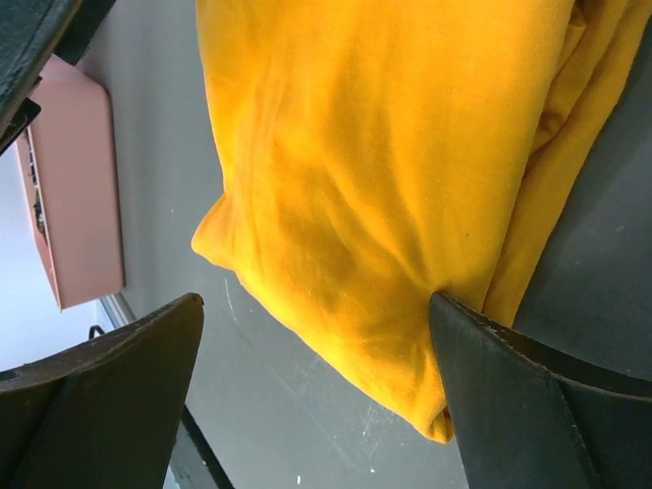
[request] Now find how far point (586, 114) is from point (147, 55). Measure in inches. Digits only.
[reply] 14.3
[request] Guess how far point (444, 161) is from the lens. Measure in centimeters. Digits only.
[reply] 11.5
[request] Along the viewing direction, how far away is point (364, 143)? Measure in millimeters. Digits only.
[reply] 135
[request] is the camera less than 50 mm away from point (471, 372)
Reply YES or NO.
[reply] NO.
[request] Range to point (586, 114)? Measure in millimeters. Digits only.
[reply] 103
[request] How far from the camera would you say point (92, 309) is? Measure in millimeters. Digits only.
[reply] 795
